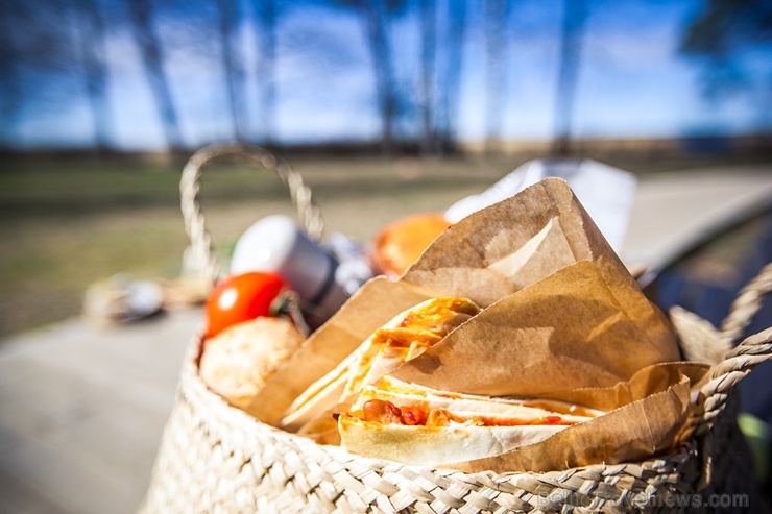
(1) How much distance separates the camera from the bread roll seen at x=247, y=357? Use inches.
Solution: It's 15.4 in away.
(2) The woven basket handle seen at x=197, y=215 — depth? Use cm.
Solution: It's about 52.3 cm away.
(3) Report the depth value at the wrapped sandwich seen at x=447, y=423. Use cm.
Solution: 30.3 cm from the camera.
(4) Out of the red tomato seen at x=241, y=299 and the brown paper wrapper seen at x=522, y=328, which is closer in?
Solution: The nearer one is the brown paper wrapper.
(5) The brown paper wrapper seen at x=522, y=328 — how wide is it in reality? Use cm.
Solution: 16.6 cm
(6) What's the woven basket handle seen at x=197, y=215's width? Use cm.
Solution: 11.3 cm
